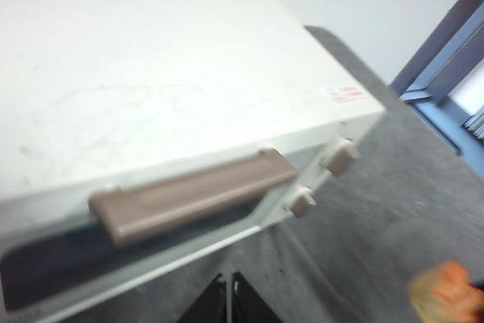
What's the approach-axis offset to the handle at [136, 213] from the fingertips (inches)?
~2.1 inches
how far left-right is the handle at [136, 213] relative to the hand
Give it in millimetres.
left: 46 millimetres
